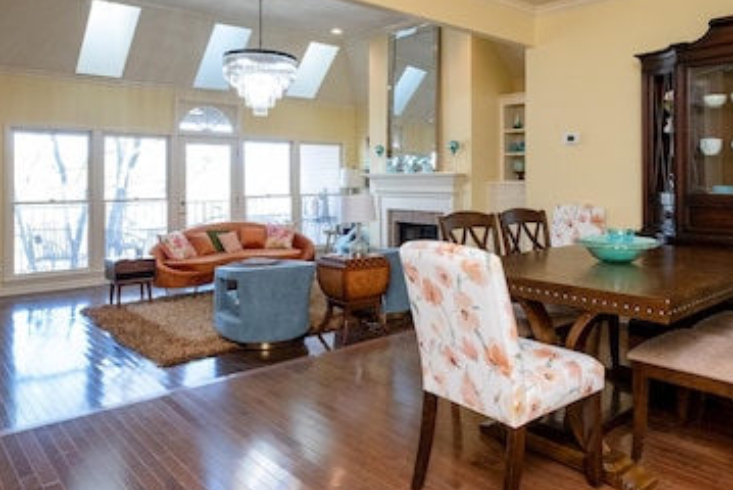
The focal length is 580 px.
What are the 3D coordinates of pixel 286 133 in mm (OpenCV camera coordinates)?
(-1243, -1818, 9367)

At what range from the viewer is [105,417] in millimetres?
3302

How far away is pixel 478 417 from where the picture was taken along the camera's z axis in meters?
3.15

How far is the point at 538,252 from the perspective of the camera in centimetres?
332

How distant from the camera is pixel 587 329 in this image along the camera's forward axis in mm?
2528

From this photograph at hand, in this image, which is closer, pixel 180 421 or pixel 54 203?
pixel 180 421

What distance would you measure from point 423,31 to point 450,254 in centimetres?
527

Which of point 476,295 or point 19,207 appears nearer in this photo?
point 476,295

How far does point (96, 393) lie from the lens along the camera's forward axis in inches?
147

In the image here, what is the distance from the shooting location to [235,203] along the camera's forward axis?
903cm

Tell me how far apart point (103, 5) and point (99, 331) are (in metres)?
4.13

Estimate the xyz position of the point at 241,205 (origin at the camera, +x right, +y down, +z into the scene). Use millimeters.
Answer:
(-1857, -646, 9077)

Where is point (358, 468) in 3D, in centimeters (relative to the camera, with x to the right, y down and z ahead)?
(-2, 95, 263)

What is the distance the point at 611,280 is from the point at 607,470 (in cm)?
77

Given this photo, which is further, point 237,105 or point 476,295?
point 237,105

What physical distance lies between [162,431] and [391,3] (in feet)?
10.1

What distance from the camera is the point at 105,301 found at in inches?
266

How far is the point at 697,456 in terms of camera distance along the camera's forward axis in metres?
2.58

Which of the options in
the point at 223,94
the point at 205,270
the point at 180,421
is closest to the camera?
the point at 180,421

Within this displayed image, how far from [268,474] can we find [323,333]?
2.40 m

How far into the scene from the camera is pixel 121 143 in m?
8.05

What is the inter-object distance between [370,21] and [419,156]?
6.29ft

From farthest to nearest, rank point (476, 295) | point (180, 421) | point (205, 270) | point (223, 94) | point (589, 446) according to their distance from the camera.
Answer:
point (223, 94), point (205, 270), point (180, 421), point (589, 446), point (476, 295)
